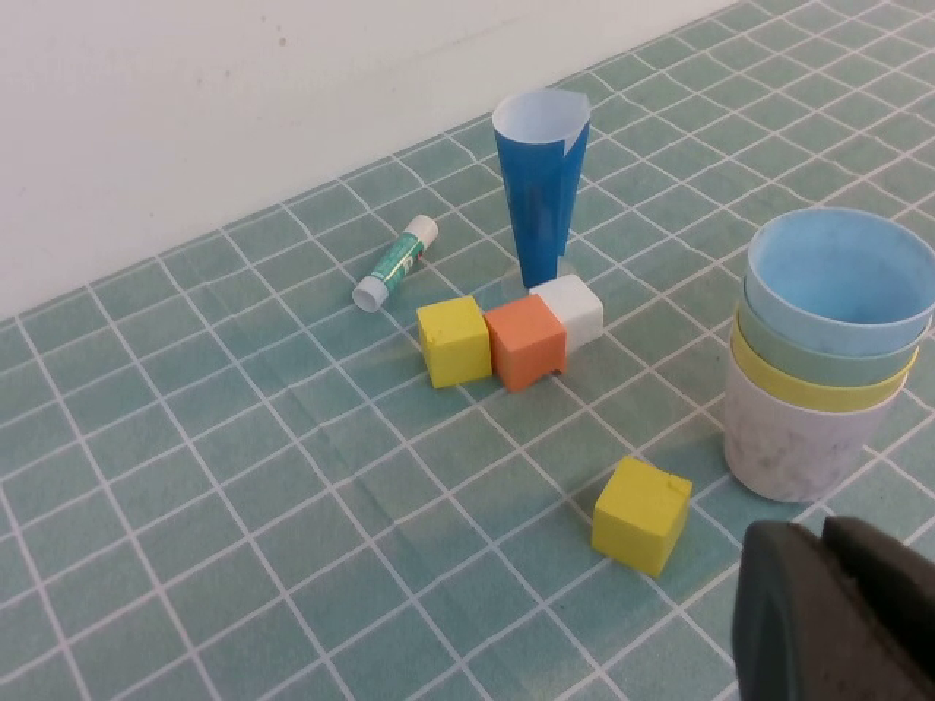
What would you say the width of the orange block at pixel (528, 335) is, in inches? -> 1.7 inches.
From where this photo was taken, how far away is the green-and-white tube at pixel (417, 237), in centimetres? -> 58.6 centimetres.
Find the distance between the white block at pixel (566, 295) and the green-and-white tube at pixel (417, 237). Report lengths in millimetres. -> 122 millimetres.
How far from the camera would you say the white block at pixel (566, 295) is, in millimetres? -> 517 millimetres.
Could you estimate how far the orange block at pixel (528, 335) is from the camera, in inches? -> 19.1 inches.
